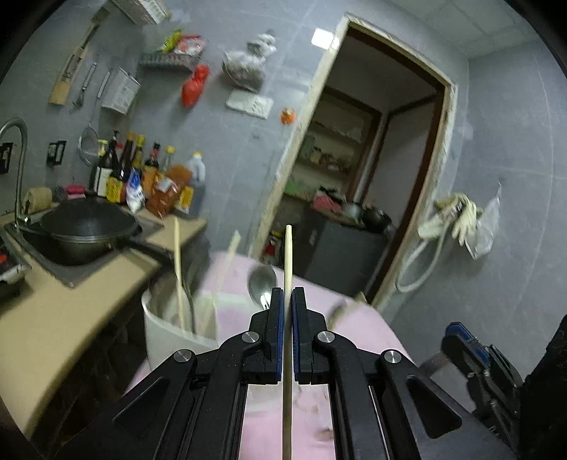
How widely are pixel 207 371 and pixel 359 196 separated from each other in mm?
2176

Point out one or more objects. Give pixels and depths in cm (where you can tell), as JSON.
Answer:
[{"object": "wooden chopstick", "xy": [288, 269]}, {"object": "pink tabletop", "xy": [361, 329], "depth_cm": 45.3}]

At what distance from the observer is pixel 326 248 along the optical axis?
51.70 inches

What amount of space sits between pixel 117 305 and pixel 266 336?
32.3 centimetres

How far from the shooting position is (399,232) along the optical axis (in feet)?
3.457

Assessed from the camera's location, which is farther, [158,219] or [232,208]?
[232,208]

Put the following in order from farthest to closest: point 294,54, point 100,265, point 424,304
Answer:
point 424,304, point 294,54, point 100,265

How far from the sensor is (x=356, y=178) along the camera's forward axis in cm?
203.7

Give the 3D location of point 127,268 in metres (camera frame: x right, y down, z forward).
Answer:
(-0.314, 0.058, 0.350)

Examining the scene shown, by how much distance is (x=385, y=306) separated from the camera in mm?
1049

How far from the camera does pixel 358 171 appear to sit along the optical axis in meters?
2.020

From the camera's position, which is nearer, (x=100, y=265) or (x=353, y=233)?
(x=100, y=265)

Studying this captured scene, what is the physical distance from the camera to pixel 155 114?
69.1 cm

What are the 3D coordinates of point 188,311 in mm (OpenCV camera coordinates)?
(-91, 68, 183)

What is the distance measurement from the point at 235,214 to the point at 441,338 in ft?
3.410

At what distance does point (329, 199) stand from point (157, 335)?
1.931 metres

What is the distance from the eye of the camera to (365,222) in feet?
4.769

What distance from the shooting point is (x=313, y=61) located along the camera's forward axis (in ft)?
2.270
